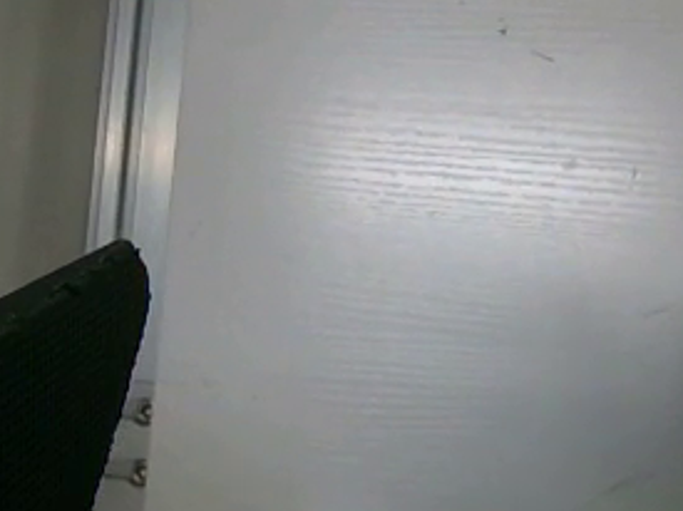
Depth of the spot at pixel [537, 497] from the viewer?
approx. 44.5 cm

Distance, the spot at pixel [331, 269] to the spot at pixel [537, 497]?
approx. 14.0 cm

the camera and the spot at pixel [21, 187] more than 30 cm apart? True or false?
true

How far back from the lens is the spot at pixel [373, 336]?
approx. 46.2 cm

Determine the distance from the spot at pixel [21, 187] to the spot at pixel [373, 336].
approx. 19.7 cm

